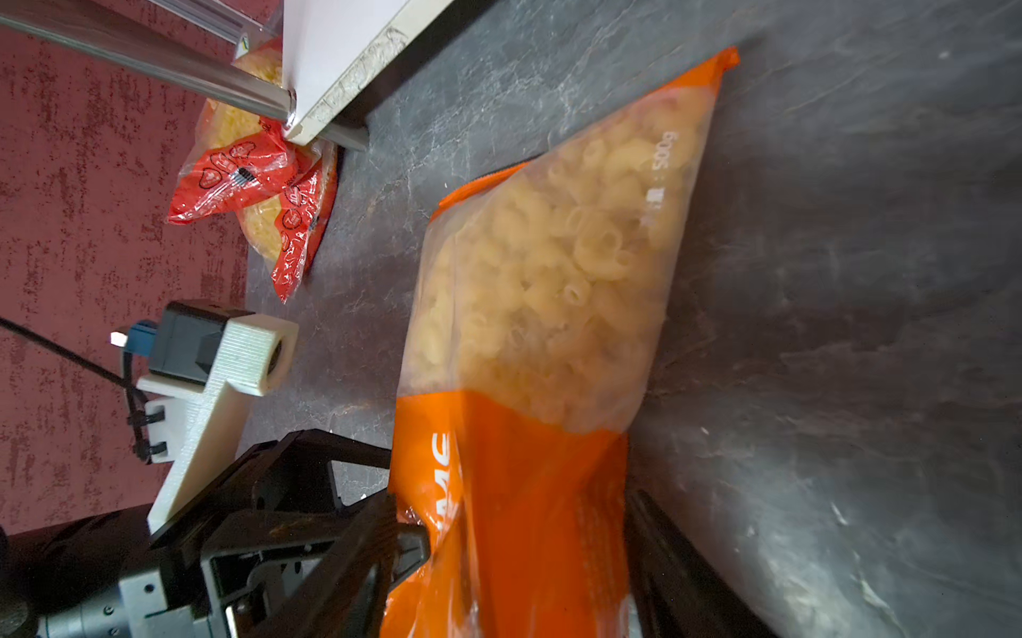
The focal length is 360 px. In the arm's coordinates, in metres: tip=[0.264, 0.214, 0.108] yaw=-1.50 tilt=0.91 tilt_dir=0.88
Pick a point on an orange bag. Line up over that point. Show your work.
Orange bag: pixel (551, 246)
Where the gripper would land: (641, 446)
Gap right in the image: about -0.010 m
Gap up in the image: about 0.079 m
Image right, in the arm's axes = (cos(yaw), sin(yaw)) = (cos(-1.50), sin(-1.50)) = (0.071, -0.997)
Image up, in the arm's axes = (-sin(yaw), cos(yaw)) = (0.997, 0.071)
Move = gap right * image right + gap up * image up = -0.010 * (0.071, -0.997) + 0.079 * (0.997, 0.071) = (0.078, 0.016) m
Goal = tip + move = (0.264, 0.214) + (0.078, 0.016) = (0.342, 0.230) m
Distance to move = sqrt(0.078^2 + 0.016^2) = 0.080 m
Lined up already (within 0.02 m)? 0.080 >= 0.02, so no
